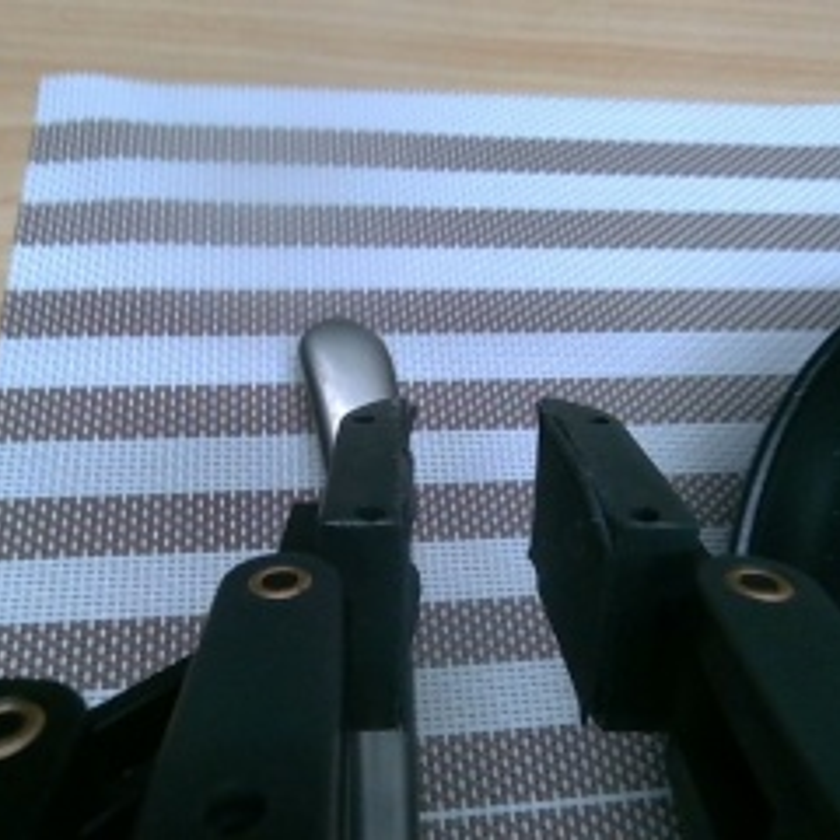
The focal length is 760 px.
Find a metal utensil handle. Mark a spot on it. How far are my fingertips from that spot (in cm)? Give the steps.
Where the fingertips would meet: at (466, 472), depth ~ 11.4 cm
Metal utensil handle: at (344, 372), depth ~ 14.7 cm
Forward = object depth - fingertip depth = 14.7 - 11.4 = 3.3 cm
Right of the fingertips ~ -2.1 cm
Down from the fingertips ~ -1.7 cm
Distance = sqrt(forward**2 + right**2 + down**2) = sqrt(3.3**2 + (-2.1)**2 + (-1.7)**2) = 4.3 cm
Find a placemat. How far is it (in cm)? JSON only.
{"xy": [183, 264], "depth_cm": 16.0}
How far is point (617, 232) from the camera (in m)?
0.18
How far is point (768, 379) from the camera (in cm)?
16.4
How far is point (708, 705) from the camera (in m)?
0.07
